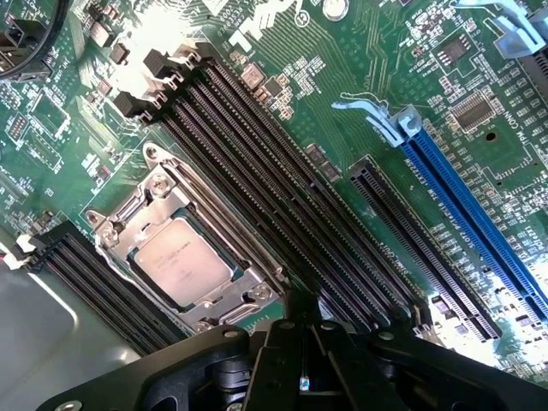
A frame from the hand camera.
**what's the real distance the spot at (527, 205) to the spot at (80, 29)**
0.184 m.

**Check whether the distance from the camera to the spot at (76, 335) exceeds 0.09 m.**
Yes.

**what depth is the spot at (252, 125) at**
0.129 m.

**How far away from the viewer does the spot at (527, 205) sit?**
0.119 m.

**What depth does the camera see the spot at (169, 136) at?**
0.145 m.

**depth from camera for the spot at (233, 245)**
0.154 m.

